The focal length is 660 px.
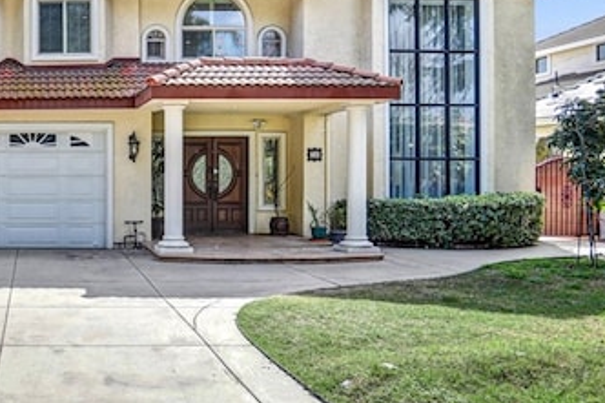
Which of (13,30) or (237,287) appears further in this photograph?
(13,30)

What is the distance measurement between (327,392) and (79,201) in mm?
10123

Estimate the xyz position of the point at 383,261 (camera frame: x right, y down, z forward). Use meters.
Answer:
(1.55, 1.17, 13.60)

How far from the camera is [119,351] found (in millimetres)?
6747

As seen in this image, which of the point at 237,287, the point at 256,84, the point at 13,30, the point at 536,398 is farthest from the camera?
the point at 13,30

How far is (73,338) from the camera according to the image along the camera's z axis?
7.10 m

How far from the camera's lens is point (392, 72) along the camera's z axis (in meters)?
16.7

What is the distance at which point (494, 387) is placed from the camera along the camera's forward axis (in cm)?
584

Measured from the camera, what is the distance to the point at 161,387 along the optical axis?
5761 mm

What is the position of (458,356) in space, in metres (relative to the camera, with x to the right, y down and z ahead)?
(1.40, 1.42, 6.50)

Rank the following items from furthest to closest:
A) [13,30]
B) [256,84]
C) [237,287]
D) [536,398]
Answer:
[13,30] > [256,84] > [237,287] > [536,398]

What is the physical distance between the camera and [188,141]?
55.3 ft

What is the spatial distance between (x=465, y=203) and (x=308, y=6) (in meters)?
5.91

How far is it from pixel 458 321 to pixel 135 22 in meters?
11.2

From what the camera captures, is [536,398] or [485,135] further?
[485,135]

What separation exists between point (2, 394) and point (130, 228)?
31.4 feet

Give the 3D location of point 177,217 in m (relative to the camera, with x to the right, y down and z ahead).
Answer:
(-2.52, 0.33, 13.18)

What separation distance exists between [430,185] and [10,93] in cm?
1021

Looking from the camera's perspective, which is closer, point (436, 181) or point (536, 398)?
point (536, 398)

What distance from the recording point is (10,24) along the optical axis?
1535 centimetres

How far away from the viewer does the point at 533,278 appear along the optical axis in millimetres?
11846

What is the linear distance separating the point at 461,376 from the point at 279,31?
40.4 feet

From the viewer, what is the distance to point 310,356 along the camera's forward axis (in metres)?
6.72
